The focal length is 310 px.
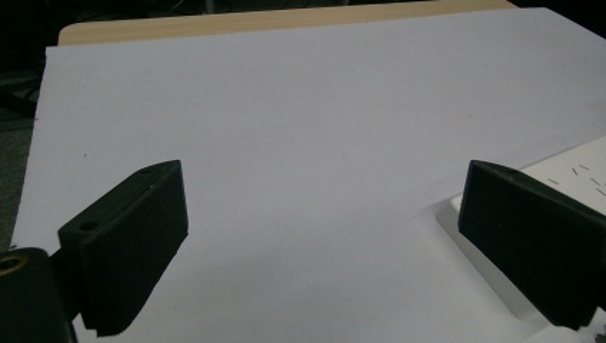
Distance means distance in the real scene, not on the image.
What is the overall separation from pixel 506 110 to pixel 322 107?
218 millimetres

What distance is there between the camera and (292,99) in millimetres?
324

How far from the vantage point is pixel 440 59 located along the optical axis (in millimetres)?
414

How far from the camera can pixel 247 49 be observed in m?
0.376

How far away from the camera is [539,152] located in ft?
1.038

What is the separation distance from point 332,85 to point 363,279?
0.219 metres

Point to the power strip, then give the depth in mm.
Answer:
(570,167), 269 mm

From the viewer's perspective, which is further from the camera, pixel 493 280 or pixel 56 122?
pixel 56 122

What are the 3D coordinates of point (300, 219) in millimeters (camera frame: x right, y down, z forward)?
(-2, 36, 235)

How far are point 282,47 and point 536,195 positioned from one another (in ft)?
1.178

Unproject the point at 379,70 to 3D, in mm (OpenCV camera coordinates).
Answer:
(93, -124, 379)

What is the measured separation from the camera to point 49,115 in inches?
10.70

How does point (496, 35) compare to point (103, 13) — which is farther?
point (103, 13)

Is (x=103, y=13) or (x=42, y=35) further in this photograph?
(x=103, y=13)

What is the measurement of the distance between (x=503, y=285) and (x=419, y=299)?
5.9 cm

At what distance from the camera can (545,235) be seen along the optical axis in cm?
7.4

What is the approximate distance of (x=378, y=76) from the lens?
36.9 centimetres

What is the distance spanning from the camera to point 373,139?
29.9 cm
